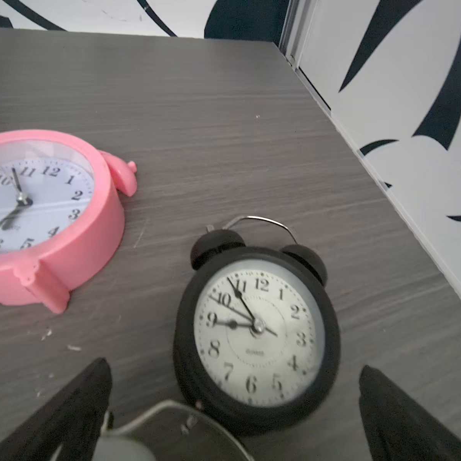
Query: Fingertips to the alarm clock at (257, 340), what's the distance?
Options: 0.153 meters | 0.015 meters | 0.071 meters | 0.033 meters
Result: 0.033 meters
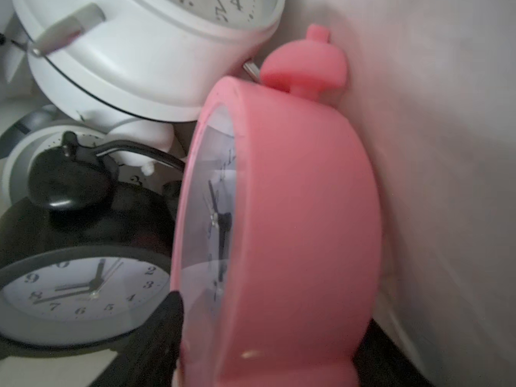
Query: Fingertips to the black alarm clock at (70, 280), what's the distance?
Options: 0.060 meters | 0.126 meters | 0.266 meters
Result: 0.126 meters
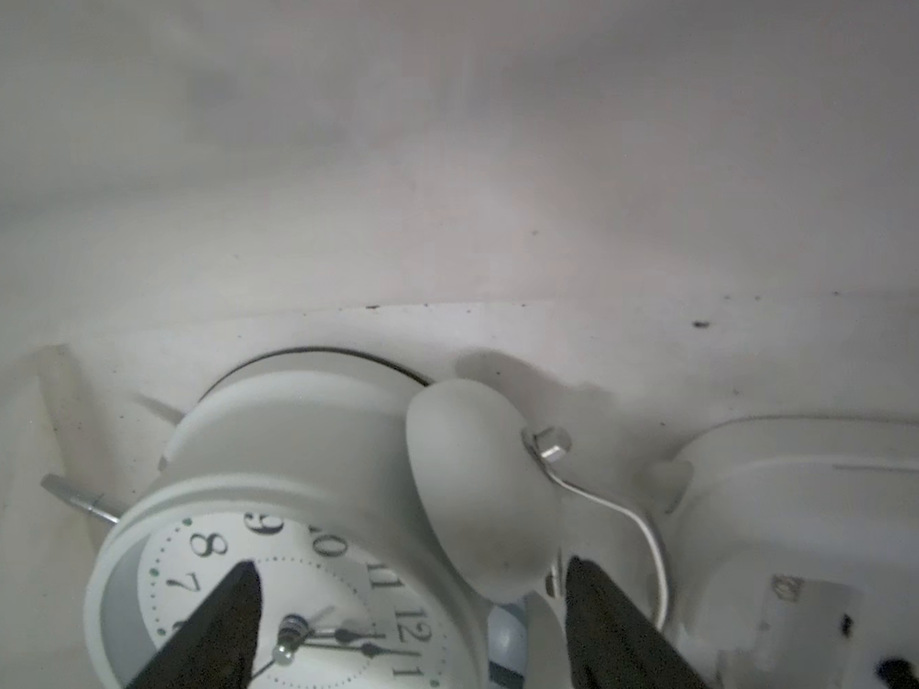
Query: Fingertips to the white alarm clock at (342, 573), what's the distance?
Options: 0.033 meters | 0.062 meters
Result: 0.033 meters
